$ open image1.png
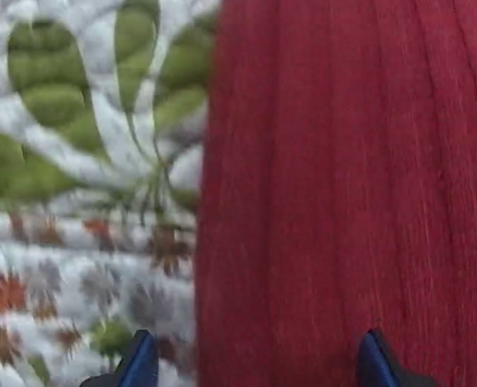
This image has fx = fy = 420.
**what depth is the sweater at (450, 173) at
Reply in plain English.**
The sweater at (450, 173) sits about 14.9 cm away.

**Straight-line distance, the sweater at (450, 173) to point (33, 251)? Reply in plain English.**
It comes to 15.0 cm.

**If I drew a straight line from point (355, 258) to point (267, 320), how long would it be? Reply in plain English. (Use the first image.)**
3.6 cm

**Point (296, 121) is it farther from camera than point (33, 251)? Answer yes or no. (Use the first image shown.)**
yes

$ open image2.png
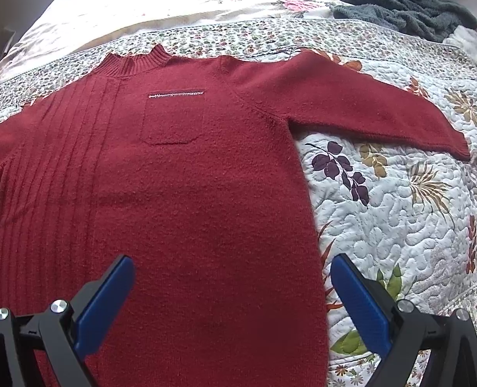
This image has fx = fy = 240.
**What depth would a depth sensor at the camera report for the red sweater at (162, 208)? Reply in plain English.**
About 24.8 cm from the camera.

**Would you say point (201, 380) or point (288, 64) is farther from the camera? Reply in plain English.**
That's point (288, 64).

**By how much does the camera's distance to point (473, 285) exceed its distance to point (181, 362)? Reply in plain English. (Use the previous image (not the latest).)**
Depth difference is 2.1 cm.

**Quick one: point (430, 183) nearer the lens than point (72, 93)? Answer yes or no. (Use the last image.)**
yes

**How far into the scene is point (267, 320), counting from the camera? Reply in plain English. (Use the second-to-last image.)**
Depth: 12.0 cm.

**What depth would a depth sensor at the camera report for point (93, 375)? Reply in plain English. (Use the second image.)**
Approximately 16.2 cm.

